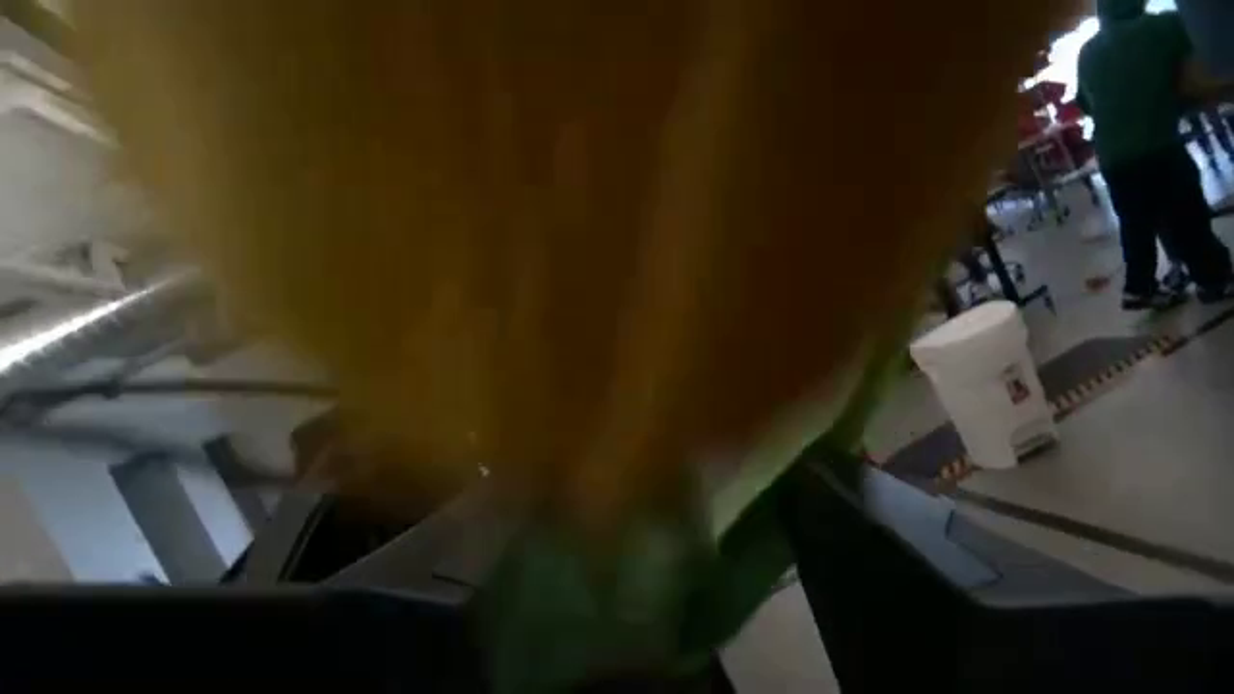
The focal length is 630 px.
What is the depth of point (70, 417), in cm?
420.6
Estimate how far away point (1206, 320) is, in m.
2.923
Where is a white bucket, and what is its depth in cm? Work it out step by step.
Pixel: (974, 359)
Edges: (957, 318), (1032, 450)
Size in pixels = √((1032 - 957)² + (450 - 318)²) = 152 px
Physical size ≈ 61.9 cm
Depth = focal length × physical size / size in pixels = 630 × 61.9 / 152 = 256.6 cm
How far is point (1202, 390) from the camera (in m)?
2.414
